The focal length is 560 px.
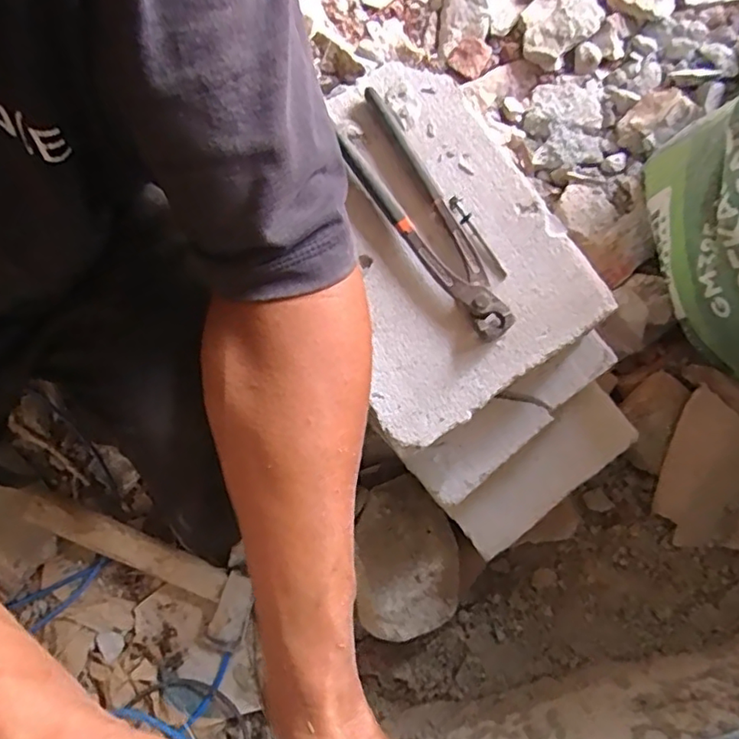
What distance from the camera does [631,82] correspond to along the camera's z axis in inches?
27.33

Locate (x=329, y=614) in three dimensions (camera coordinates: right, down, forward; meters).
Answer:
(-0.019, 0.114, 0.261)

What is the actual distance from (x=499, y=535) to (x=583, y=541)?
0.423ft

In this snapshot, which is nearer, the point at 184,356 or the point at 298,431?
the point at 298,431

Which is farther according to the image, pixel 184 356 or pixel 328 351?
pixel 184 356

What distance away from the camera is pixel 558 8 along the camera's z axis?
2.338 feet

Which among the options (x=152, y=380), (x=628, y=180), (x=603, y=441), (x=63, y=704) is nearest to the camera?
(x=63, y=704)

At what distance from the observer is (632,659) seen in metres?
0.57

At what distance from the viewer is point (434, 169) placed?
0.45 m

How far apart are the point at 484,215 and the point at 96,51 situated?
1.007ft

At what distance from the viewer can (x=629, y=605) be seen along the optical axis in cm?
58.7

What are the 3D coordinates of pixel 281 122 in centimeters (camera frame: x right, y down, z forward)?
(-3.5, -9.8, 22.3)

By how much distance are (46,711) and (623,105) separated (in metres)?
0.79

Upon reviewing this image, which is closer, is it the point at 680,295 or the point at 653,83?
the point at 680,295

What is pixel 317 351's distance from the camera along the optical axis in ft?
0.86

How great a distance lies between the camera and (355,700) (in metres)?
0.26

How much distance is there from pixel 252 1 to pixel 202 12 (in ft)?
0.07

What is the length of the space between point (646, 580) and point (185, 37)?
2.085 feet

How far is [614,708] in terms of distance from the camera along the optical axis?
49.4cm

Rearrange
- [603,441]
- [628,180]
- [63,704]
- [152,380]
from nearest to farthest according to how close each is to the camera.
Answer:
[63,704]
[152,380]
[603,441]
[628,180]

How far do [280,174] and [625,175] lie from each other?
58.2cm

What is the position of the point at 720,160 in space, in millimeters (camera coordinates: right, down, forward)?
(338, -202, 540)

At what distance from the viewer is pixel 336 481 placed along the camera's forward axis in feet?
0.89
